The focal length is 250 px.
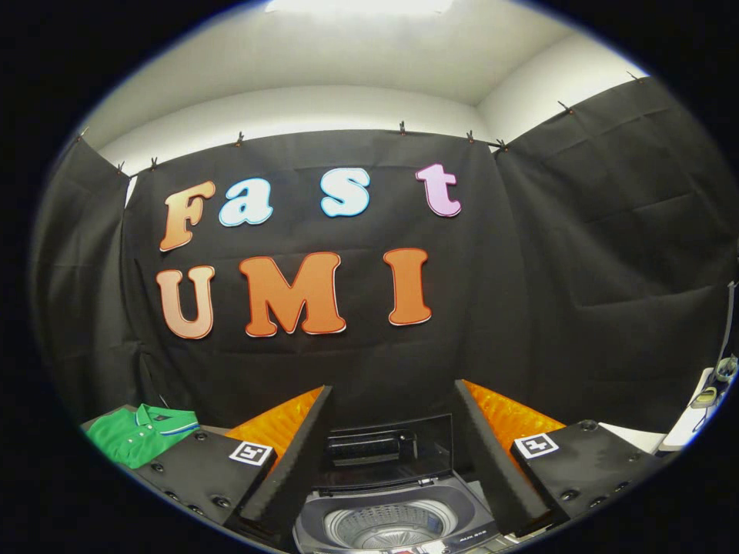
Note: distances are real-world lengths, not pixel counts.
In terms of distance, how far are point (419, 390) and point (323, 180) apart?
104.8 cm

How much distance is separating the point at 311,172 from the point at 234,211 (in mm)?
378

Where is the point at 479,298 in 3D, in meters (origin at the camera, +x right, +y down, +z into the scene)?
(0.438, 0.099, 0.942)

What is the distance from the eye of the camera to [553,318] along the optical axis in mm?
826

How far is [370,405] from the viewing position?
2.728 ft

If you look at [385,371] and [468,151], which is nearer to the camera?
[385,371]

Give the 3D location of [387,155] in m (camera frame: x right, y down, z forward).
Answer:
(0.073, -0.661, 1.061)

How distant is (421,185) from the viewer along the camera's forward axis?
1.033m

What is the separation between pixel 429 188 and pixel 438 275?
0.460m

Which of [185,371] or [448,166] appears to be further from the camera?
[448,166]

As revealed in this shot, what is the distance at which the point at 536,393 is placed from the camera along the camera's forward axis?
0.826 m

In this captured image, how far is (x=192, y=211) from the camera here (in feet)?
2.955

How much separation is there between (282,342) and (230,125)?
58.24 inches

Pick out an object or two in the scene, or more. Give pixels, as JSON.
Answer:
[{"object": "open washing machine", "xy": [392, 524]}, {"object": "folded green polo shirt", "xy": [140, 432]}]

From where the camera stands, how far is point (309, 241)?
3.016 ft

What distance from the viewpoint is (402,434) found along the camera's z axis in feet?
1.325

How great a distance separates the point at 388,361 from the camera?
861 mm
